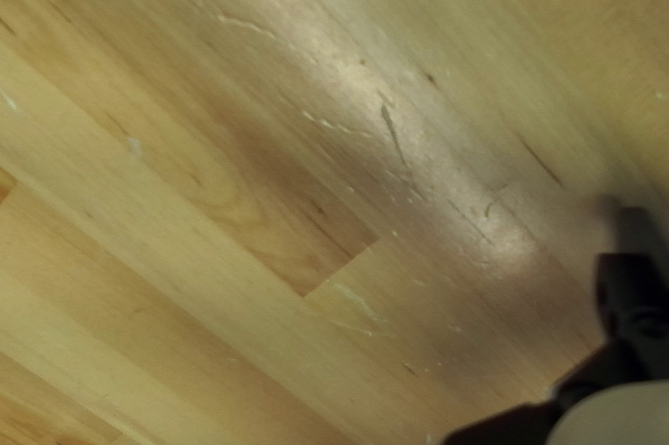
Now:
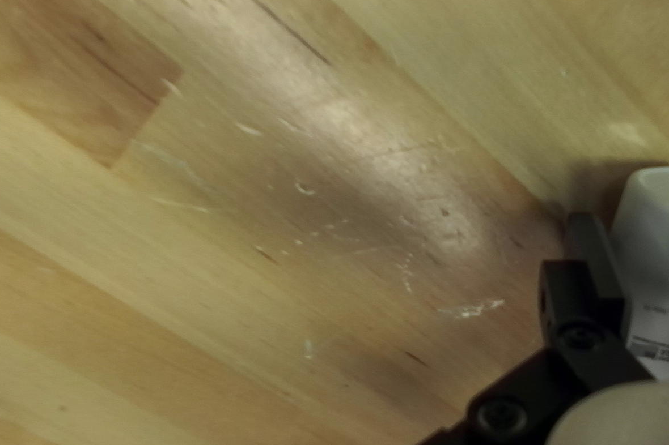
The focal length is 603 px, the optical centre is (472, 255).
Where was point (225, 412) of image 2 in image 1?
out of view
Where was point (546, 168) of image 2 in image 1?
hidden
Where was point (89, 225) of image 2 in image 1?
[276, 333]
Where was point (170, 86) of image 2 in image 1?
[365, 247]
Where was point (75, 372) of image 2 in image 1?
[234, 435]
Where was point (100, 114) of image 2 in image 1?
[306, 260]
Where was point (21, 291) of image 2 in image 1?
[209, 373]
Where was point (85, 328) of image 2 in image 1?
[251, 404]
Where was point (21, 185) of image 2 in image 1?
[231, 301]
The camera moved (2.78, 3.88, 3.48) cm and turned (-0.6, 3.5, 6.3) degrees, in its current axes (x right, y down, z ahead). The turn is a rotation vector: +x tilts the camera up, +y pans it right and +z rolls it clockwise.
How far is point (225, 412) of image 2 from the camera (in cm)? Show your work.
Match in image 1: out of view, so can't triangulate
Depth by eye ≈ 19.8 cm
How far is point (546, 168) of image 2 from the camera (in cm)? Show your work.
Match in image 1: hidden, so can't triangulate
Depth by eye ≈ 15.3 cm
